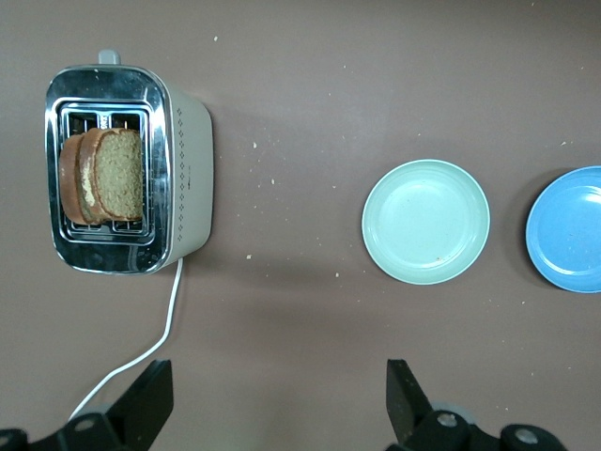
I'm the arm. In my wrist camera, how far is the toaster seen at <107, 94> above or below where I'm pointing?
[A] down: 7.7 inches [B] up: 7.7 inches
B
Aligning with the slice seen at <111, 150>. Lateral correction? Vertical correction?
[A] right: 8.1 inches, up: 5.1 inches [B] right: 8.1 inches, down: 5.1 inches [C] left: 8.1 inches, down: 5.1 inches [D] left: 8.1 inches, up: 5.1 inches
D
Compute the distance along the gripper's forward axis from the finger tips to the slice seen at <111, 150>.
[A] 21.1 inches [B] 2.2 inches [C] 10.0 inches [D] 4.7 inches
C
By how much, and which way, is the toaster seen at <107, 94> off to the side of the gripper?
[A] right: 8.5 inches [B] left: 8.5 inches
B
what's the forward distance to the toaster seen at <107, 94> from the fingertips along the tool axis
[A] 10.6 inches [B] 5.7 inches [C] 19.8 inches
A
